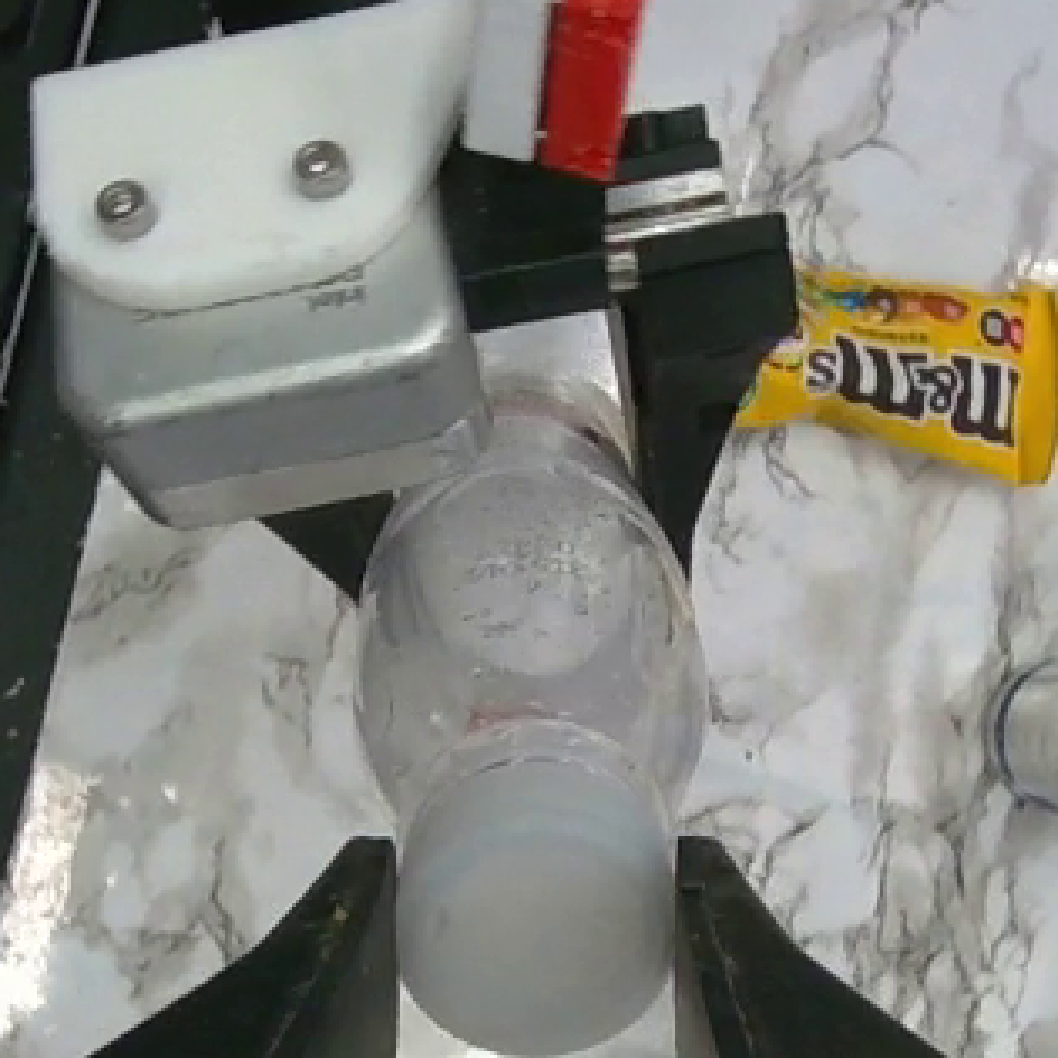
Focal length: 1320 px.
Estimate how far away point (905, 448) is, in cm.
43.7
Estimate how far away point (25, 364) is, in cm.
40.1
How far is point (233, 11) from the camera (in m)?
0.203
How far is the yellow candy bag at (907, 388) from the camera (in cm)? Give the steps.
Physical span: about 5.3 cm
Edges: (895, 445), (930, 288)
Apparent span = sqrt((930 - 895)^2 + (445 - 288)^2) = 161 px
Depth = focal length * physical span / apparent span = 1320 * 5.3 / 161 = 43.5 cm
